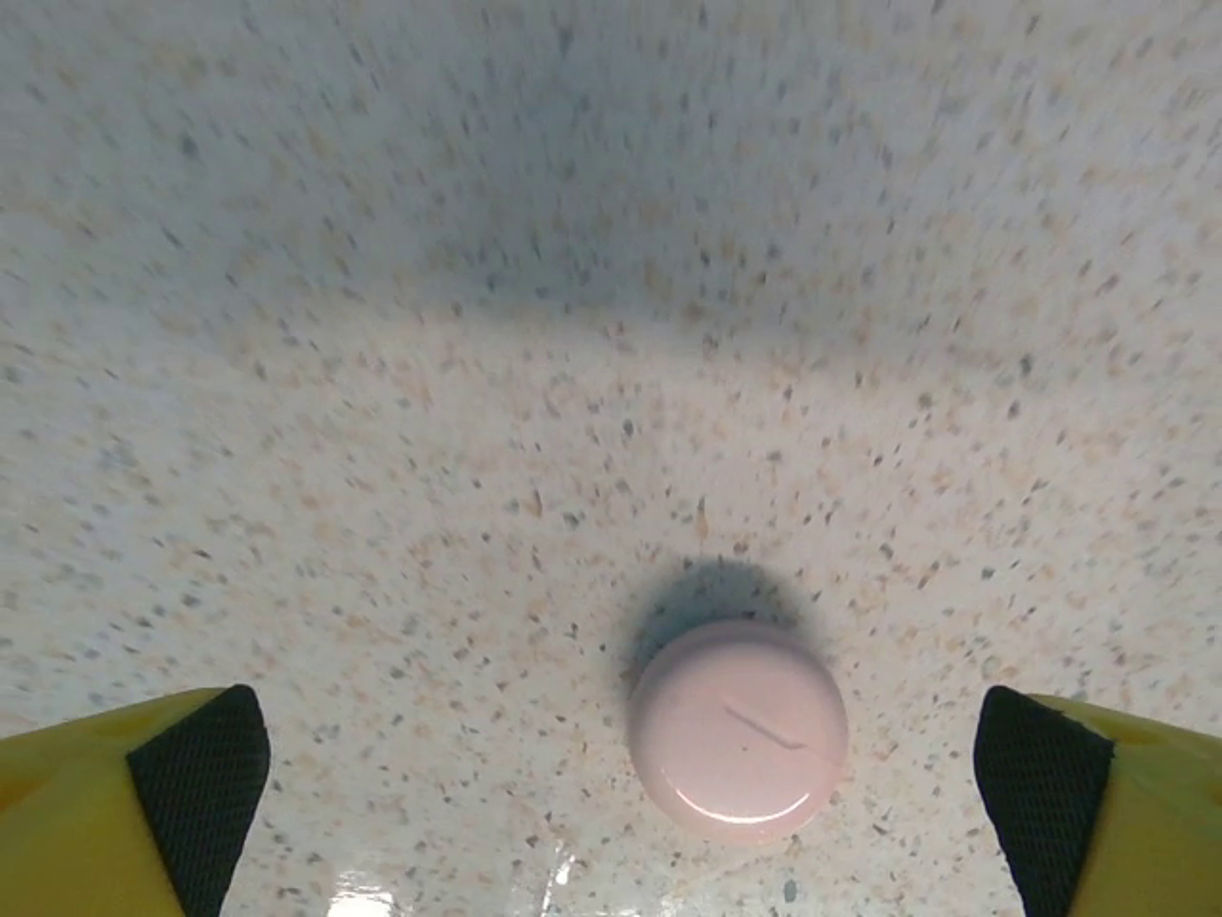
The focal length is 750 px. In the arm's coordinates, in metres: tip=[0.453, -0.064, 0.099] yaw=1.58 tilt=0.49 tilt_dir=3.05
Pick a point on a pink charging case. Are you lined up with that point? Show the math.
Pink charging case: at (736, 721)
Where the gripper would land: (605, 606)
Gap right in the picture ~ 0.028 m
Gap up in the picture ~ -0.021 m
Picture right, in the arm's axes = (cos(yaw), sin(yaw)) = (cos(1.58), sin(1.58)) = (-0.009, 1.000)
Picture up, in the arm's axes = (-sin(yaw), cos(yaw)) = (-1.000, -0.009)
Move = gap right * picture right + gap up * picture up = 0.028 * (-0.009, 1.000) + (-0.021) * (-1.000, -0.009) = (0.021, 0.028) m
Goal = tip + move = (0.453, -0.064) + (0.021, 0.028) = (0.474, -0.036) m
Distance to move = sqrt(0.021**2 + 0.028**2) = 0.035 m
Lined up (within 0.02 m)? 0.035 >= 0.02, so no
